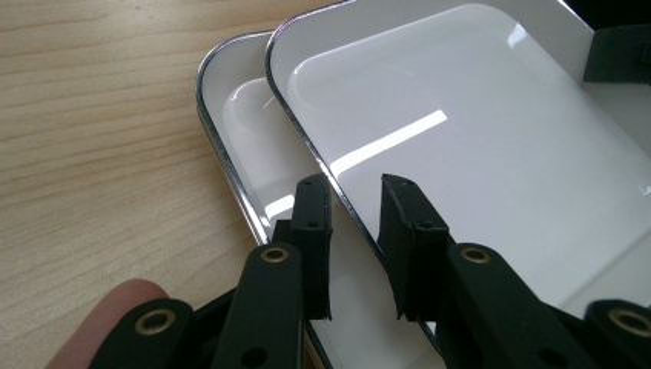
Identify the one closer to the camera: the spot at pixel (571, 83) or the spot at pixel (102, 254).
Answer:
The spot at pixel (102, 254), it seems.
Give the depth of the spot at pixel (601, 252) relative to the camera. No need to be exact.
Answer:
That's 13 centimeters.
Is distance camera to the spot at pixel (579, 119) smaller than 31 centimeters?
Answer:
yes
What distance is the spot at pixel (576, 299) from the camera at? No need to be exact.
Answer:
The depth is 12 centimeters.
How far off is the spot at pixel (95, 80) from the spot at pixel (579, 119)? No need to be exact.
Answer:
They're about 22 centimeters apart.
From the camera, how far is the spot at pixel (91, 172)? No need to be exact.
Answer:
Estimated at 11 centimeters.
